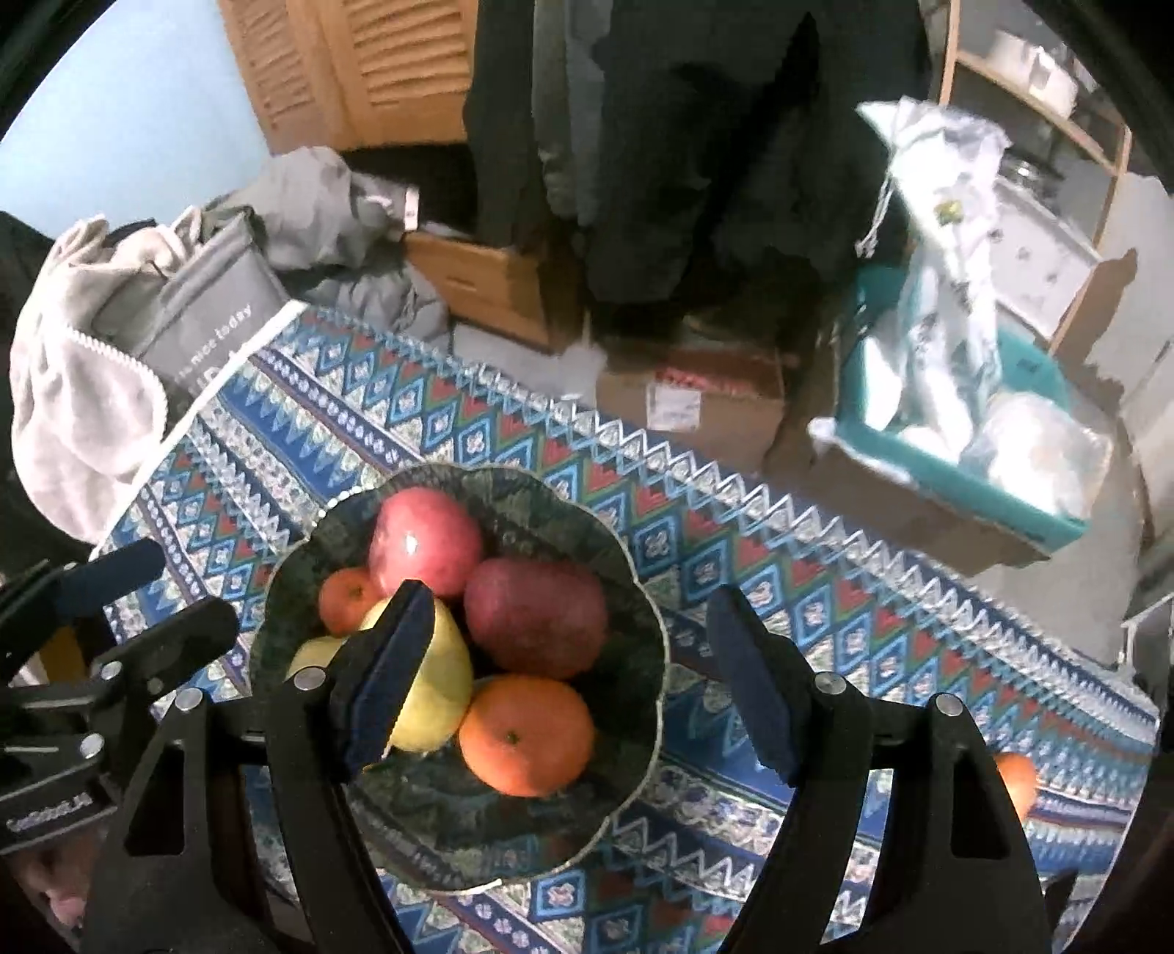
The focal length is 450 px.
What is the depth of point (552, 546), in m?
0.28
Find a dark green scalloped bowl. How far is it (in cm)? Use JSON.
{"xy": [456, 815], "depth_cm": 20.2}
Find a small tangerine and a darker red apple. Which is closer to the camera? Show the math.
Small tangerine: pixel (349, 599), depth ≈ 23.6 cm
Darker red apple: pixel (536, 617), depth ≈ 19.9 cm
Depths: 19.9 < 23.6
Closer: darker red apple
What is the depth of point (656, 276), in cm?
43.2
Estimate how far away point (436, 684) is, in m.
0.18
